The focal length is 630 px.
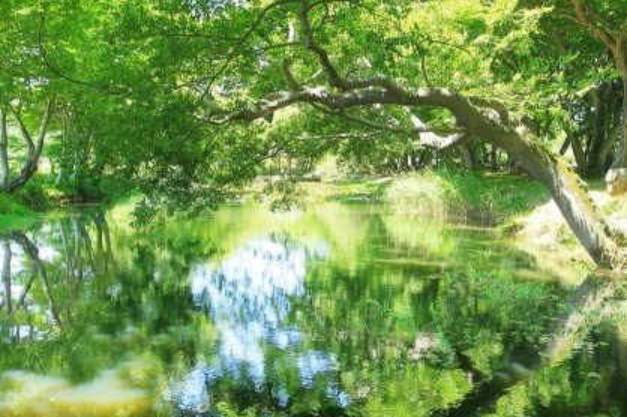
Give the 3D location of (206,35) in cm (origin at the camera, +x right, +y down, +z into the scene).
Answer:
(-157, -252, 914)

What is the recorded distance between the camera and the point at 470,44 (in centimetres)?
1471

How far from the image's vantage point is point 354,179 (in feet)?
172

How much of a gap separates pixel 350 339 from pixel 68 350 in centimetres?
352

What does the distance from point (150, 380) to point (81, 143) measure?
1128 inches

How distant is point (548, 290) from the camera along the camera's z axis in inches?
422

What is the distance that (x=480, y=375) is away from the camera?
672 cm

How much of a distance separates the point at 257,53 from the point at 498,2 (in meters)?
8.80

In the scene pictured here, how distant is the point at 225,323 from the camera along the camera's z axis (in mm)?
8948

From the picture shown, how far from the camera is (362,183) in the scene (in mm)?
44121

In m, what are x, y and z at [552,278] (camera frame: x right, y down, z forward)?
(4.48, 1.31, 11.82)

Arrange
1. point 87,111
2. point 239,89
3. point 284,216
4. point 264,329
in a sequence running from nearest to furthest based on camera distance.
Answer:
point 264,329 < point 239,89 < point 87,111 < point 284,216

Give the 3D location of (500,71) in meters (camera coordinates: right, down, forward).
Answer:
(7.06, -5.19, 23.94)

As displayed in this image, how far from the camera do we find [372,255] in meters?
15.1

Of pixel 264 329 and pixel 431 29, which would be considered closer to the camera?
pixel 264 329

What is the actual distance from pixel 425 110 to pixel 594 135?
799 cm

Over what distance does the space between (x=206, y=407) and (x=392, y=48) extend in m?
6.03

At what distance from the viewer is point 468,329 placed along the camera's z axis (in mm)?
8553

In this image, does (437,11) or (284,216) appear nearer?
(437,11)

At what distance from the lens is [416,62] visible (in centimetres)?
1128

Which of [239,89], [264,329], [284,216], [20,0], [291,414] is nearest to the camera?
[291,414]

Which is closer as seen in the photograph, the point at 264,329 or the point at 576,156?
the point at 264,329

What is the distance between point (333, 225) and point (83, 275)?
11.3 m
